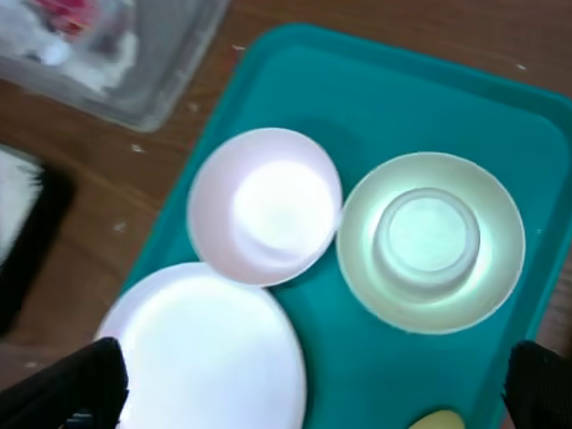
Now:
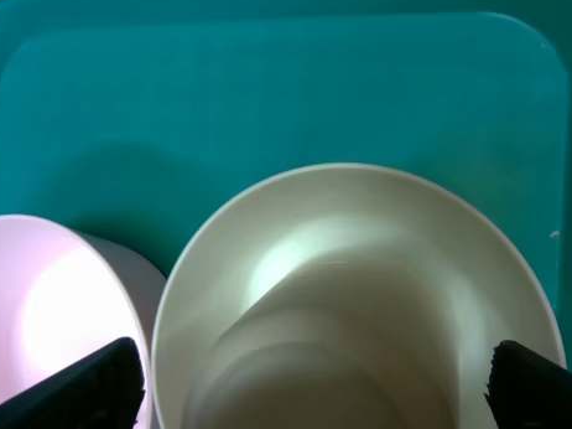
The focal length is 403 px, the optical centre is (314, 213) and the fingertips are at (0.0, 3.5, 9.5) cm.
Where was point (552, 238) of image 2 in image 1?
[537, 232]
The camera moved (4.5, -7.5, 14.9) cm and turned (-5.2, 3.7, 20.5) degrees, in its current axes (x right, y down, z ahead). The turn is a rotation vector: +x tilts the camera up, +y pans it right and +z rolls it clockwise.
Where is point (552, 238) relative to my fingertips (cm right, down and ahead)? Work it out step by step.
In image 1: (537, 232)
Lens distortion: small
With the camera's turn undone = (537, 232) rotated by (5.2, -3.7, -20.5) degrees = (493, 123)
Parallax in y = 123 − 238 = -115 px
Pixels from centre = 123 − 213 = -90 px
Depth = (focal length × move down − pixels from centre × move ahead) ÷ parallax = (403 × (-7.5) − (-90) × 14.9) ÷ (-115) = (-3022.5 − (-1341)) ÷ (-115) = -1681.5 ÷ (-115) = 14.6 cm
Right of the camera = (x − centre x) × depth ÷ focal length = (552 − 314) × 14.6 ÷ 403 = 8.6 cm
Down from the camera = (y − centre y) × depth ÷ focal length = (238 − 213) × 14.6 ÷ 403 = 0.9 cm
From the fingertips = (right, down, depth) − fingertips = (8.6, 0.9, 14.6) − (0.0, 3.5, 9.5) = (8.6, -2.6, 5.1) cm
Is that point where the fingertips would close? no
